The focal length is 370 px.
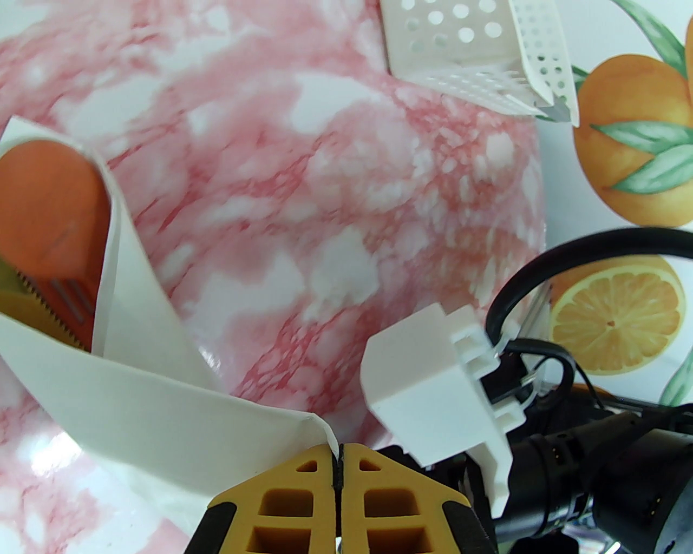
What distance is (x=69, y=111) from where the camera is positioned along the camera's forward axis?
0.081 meters

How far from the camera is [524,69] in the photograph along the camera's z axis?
0.128m

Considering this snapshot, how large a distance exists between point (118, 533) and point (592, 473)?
0.702ft

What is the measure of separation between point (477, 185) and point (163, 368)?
0.875 ft

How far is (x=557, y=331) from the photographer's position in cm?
59.2

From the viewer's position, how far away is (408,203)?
0.693 ft

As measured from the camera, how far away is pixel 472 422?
0.345 ft

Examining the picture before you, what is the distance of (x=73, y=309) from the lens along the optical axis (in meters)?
0.090

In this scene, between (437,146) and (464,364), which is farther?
(437,146)

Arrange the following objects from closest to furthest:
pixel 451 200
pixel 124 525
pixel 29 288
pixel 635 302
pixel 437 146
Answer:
pixel 29 288
pixel 124 525
pixel 437 146
pixel 451 200
pixel 635 302

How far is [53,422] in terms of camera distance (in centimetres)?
8.7

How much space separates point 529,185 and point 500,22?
322 mm

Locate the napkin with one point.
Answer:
(146, 390)

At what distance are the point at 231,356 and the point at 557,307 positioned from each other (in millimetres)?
619

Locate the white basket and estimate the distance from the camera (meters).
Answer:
(477,59), 0.141 meters

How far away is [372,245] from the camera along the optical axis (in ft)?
0.633

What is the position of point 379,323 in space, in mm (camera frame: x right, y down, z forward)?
(24, 26, 207)

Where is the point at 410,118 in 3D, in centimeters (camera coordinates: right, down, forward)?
(4.4, -9.7, 20.3)

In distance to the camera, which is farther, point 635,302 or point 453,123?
point 635,302
